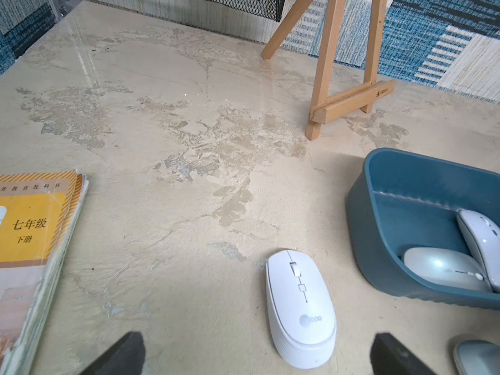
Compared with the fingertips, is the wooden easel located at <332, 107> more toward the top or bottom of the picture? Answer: top
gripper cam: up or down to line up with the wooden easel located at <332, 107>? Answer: up
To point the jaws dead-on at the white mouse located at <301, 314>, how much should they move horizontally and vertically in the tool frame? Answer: right 3.4 cm, down 7.7 cm
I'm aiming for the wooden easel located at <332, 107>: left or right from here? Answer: right
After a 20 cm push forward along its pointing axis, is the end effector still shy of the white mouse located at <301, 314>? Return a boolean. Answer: false
